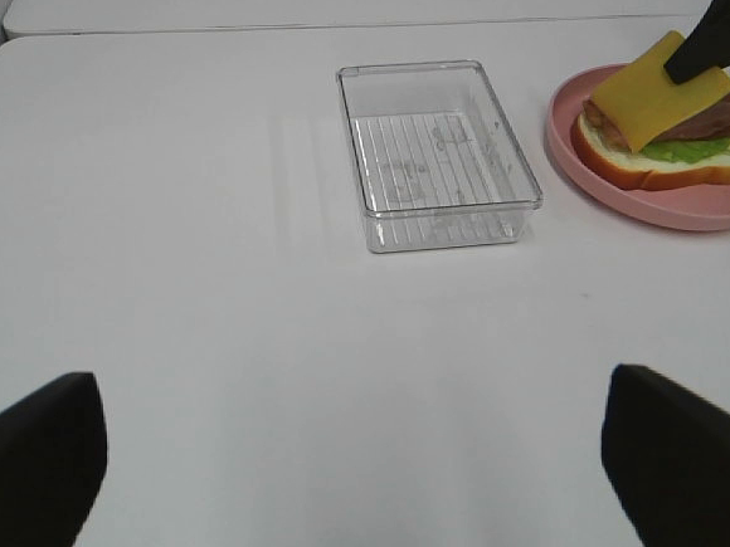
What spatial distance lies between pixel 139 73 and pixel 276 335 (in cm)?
35.1

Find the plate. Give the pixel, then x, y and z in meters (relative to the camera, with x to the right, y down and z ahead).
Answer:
(658, 208), at (0.228, -0.051, 0.489)

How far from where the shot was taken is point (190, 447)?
1.234ft

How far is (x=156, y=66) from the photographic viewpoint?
0.627 metres

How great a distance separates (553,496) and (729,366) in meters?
0.163

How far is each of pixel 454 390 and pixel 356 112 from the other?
0.983 ft

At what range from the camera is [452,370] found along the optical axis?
41.7 cm

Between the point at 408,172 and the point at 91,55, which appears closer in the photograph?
the point at 408,172

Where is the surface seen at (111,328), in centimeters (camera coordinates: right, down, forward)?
(-17.3, 3.8, 42.6)

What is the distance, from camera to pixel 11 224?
1.583ft

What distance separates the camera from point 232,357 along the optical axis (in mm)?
416

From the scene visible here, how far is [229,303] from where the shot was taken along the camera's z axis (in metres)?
0.443

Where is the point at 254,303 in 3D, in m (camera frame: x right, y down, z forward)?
(-0.079, 0.022, 0.444)

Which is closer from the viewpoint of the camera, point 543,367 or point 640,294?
point 543,367

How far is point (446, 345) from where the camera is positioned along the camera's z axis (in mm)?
429

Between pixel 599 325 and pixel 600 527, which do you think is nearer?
pixel 600 527

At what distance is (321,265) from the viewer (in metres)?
0.469

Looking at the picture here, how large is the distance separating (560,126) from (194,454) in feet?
1.386

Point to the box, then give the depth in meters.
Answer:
(438, 159), 0.554 meters
